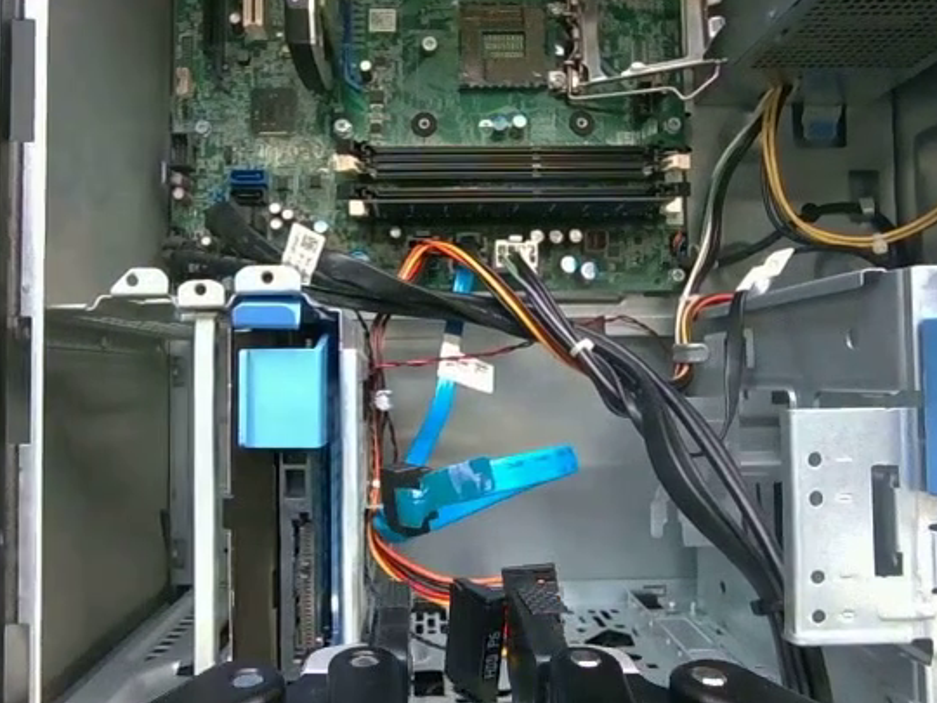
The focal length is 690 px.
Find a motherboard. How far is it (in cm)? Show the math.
Pixel: (373, 99)
Edge pixels: (174, 111), (684, 111)
Apparent size = 684 - 174 = 510 px
Physical size ≈ 24.2 cm
Distance = focal length * physical size / apparent size = 690 * 24.2 / 510 = 32.7 cm
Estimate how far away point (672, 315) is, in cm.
33.1
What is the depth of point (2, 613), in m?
0.167
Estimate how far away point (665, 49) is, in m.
0.326
